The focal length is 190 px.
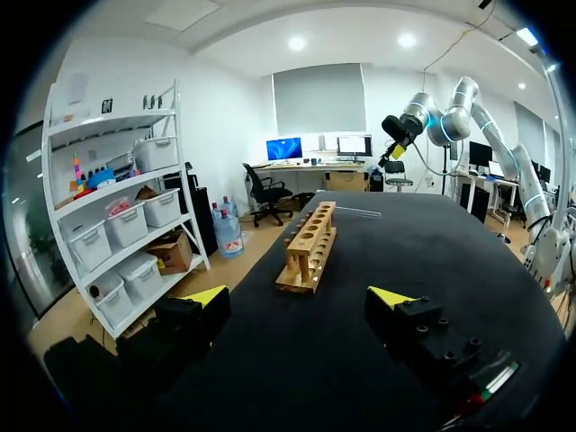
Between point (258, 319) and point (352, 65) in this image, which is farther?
point (352, 65)

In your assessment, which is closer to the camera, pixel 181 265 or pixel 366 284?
pixel 366 284

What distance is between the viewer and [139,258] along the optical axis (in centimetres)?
106.1

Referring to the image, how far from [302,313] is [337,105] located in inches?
119.20

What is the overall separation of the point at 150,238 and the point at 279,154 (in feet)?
8.064

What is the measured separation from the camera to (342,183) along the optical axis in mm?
2034

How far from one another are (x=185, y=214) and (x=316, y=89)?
8.629 ft

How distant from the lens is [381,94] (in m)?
2.215

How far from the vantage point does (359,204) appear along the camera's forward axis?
717 millimetres

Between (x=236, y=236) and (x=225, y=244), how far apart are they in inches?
5.43

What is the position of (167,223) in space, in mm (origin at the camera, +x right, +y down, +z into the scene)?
(-979, 28, 1201)

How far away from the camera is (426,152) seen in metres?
2.348

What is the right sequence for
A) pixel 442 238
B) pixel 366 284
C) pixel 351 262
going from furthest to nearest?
pixel 442 238, pixel 351 262, pixel 366 284

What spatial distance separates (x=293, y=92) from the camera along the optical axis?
263.4 centimetres

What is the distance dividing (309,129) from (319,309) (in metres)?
3.034

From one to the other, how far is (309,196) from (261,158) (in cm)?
109.8

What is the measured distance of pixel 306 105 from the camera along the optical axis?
2.673 m

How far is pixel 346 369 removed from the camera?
6.26 inches

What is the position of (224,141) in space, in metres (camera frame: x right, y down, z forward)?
(-0.999, -1.080, 2.330)

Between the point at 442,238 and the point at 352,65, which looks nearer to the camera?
the point at 442,238

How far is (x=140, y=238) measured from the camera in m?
0.970

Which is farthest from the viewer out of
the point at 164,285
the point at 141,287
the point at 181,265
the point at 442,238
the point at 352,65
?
the point at 352,65

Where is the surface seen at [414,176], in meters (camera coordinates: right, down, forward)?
(1.876, -0.689, 2.560)
